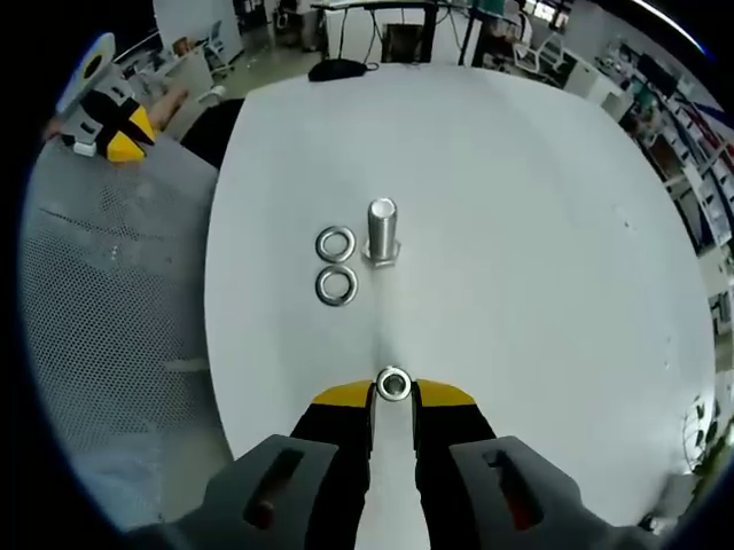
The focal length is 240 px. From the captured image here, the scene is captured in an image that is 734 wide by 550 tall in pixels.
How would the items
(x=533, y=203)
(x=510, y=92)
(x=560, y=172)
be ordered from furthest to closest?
(x=510, y=92) → (x=560, y=172) → (x=533, y=203)

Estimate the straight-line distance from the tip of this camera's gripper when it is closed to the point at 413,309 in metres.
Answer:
0.072

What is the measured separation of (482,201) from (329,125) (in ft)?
0.726

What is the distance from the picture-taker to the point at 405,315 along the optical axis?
0.190 meters

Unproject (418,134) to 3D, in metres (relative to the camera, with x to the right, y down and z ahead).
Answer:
(0.044, -0.181, 0.271)

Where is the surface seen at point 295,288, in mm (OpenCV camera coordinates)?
(-75, 11, 197)

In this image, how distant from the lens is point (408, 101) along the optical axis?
12.03 inches

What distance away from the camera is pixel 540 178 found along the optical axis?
0.256 metres

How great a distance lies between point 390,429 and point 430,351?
7.0 cm

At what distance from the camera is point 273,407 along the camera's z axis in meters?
0.161

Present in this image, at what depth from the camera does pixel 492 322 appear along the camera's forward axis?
0.189 meters

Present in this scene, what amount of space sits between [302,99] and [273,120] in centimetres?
7.2

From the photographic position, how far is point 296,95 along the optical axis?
31.9 centimetres

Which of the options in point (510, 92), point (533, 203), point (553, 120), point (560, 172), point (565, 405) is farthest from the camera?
point (510, 92)

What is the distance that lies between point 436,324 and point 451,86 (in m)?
0.429

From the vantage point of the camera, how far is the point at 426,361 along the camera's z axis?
178 mm

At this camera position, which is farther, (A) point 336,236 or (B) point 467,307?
(A) point 336,236

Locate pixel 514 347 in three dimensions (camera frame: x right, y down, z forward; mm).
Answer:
(112, 62, 182)

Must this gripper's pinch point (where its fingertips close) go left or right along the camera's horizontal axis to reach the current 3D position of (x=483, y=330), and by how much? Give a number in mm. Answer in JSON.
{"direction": "right", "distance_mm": 71}

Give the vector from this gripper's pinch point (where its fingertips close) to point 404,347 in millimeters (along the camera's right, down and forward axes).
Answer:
(4, 0, 54)

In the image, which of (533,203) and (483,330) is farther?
(533,203)

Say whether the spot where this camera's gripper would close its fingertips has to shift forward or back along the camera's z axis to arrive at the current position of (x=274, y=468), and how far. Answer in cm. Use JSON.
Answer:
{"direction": "back", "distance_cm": 8.3}

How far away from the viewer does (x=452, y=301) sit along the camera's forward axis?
195mm

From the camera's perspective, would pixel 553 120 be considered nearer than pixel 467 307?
No

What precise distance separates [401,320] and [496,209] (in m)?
0.155

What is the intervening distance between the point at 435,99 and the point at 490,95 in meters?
0.137

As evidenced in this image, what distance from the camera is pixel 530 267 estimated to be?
0.209m
